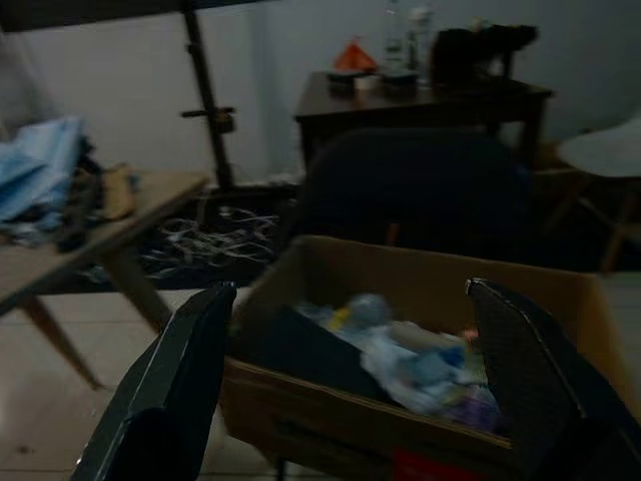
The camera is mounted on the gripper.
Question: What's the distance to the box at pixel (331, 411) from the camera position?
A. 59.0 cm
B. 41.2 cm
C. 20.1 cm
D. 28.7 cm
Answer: B

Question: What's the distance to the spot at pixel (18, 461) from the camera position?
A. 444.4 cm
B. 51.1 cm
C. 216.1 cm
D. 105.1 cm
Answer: D

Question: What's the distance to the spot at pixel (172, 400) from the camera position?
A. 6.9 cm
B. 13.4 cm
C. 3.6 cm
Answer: A

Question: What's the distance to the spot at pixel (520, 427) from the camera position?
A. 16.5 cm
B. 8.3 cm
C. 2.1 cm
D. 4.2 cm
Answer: B

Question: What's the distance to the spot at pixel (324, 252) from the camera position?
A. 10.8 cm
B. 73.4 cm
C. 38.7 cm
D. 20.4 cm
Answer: B

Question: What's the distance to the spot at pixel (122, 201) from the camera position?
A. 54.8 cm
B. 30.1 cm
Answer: A

